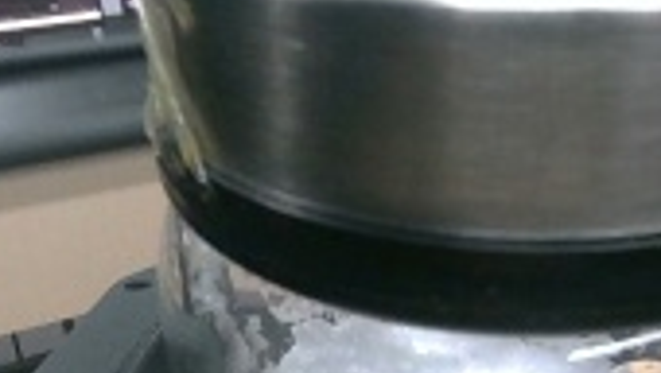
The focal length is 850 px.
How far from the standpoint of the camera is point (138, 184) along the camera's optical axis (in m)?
1.433

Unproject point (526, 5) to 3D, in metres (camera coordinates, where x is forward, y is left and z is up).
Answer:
(0.048, -0.011, 0.010)

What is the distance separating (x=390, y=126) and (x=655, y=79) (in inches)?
0.62

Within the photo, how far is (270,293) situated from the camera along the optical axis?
2.42 inches

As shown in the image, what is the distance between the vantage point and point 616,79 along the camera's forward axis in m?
0.048

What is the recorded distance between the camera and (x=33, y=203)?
140.0 centimetres

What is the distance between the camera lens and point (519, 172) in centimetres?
5.1

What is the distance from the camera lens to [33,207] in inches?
55.14

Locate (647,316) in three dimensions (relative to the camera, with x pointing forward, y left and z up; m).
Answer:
(0.056, -0.022, -0.009)

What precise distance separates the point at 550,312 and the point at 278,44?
0.081 feet

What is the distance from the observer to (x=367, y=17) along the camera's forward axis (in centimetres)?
4.9

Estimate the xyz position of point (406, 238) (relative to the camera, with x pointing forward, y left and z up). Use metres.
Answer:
(0.055, -0.005, -0.003)

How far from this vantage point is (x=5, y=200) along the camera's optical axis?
1386mm

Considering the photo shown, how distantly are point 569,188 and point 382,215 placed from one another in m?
0.012

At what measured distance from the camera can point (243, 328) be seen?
6.5cm
